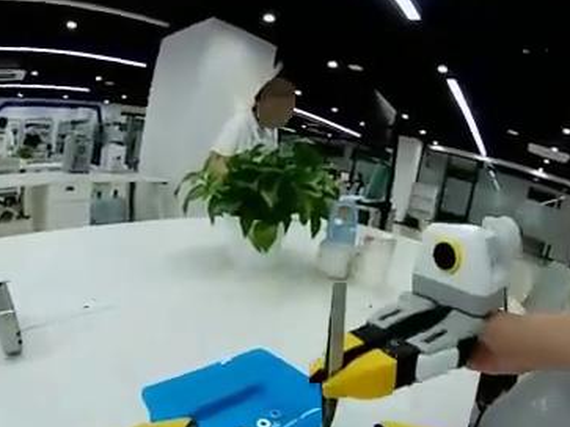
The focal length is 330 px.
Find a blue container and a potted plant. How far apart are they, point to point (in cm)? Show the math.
Blue container: at (256, 405), depth ≈ 36.1 cm
Potted plant: at (269, 189), depth ≈ 70.3 cm
Gap in the image plane ≈ 32.7 cm
Depth gap = 70.3 - 36.1 = 34.2 cm
Total distance = √(gap in the image plane² + depth gap²) = √(32.7² + 34.2²) = 47.3 cm
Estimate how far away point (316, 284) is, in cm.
79.6
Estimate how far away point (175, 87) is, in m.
2.980
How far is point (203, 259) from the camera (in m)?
0.839
